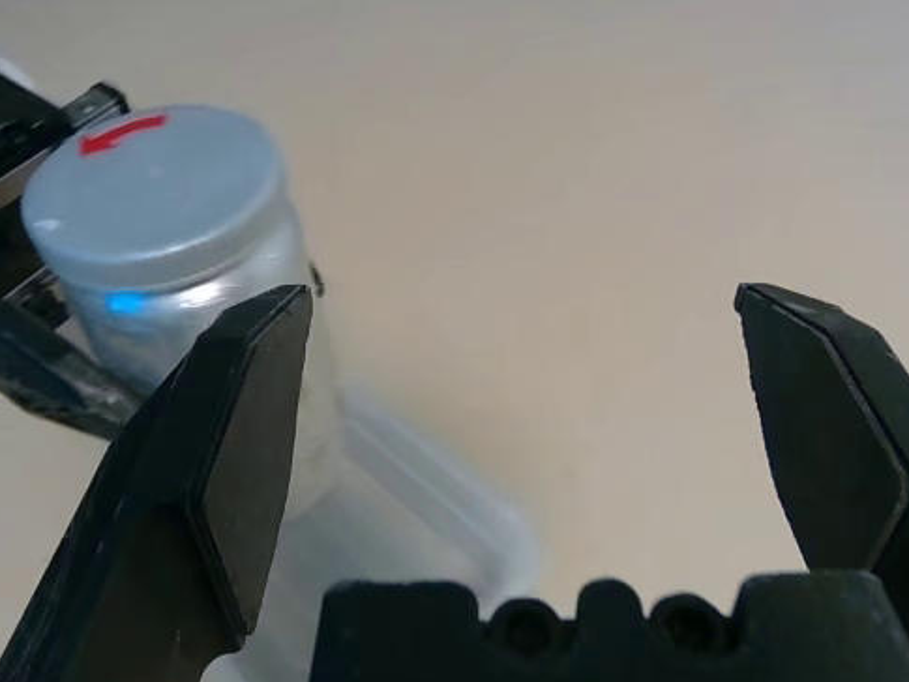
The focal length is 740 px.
### Tell me how wide the grey cap is. Roughly is fine.
Around 5 cm.

### Depth estimate for the grey cap, please. Roughly is fine.
Around 15 cm.

